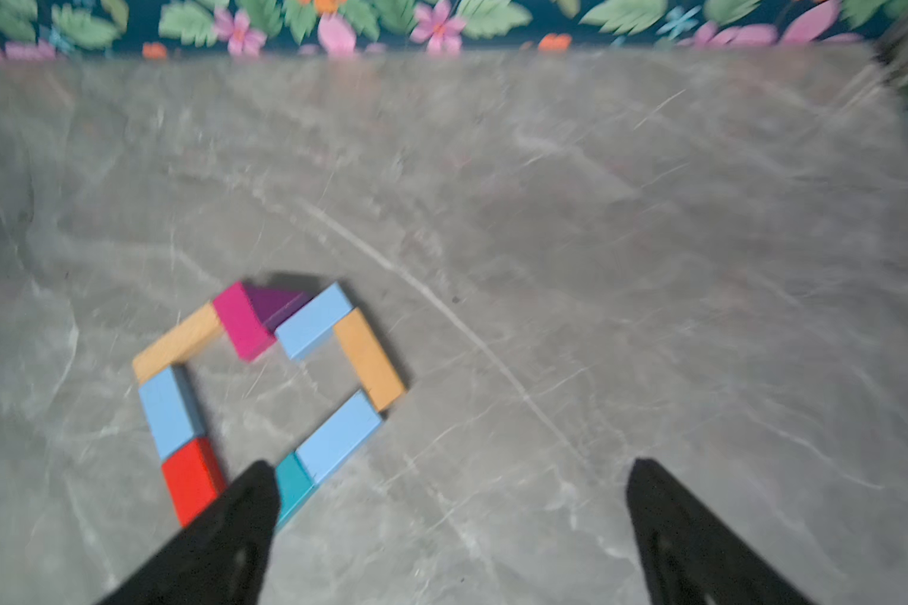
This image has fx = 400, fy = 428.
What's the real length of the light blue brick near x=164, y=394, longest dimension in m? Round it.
0.06
